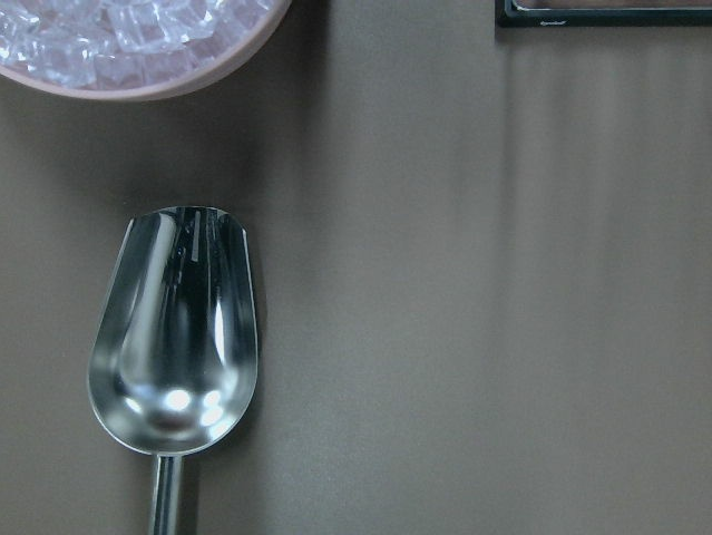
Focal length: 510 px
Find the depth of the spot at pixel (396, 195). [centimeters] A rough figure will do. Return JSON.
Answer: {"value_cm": 33}
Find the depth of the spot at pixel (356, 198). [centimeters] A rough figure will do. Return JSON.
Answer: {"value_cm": 33}
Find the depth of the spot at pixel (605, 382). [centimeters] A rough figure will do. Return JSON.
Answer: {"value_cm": 35}
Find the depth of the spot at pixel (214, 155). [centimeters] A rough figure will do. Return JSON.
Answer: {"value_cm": 33}
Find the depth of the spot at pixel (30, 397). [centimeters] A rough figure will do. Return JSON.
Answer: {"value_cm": 33}
